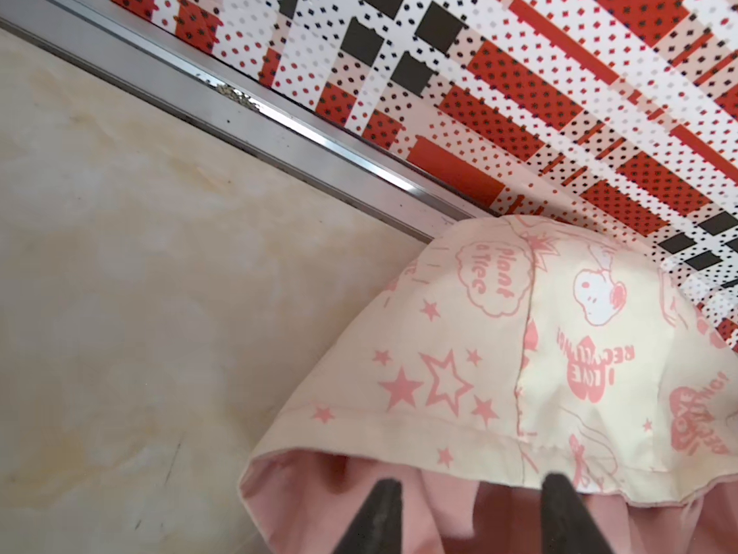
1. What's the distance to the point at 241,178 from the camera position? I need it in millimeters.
225 millimeters.
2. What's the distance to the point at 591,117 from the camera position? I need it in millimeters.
231 millimeters.
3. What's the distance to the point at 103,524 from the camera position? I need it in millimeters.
166 millimeters.
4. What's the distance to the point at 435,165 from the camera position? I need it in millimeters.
294 millimeters.
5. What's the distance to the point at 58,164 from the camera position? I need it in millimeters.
201 millimeters.
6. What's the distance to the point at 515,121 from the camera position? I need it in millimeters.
252 millimeters.
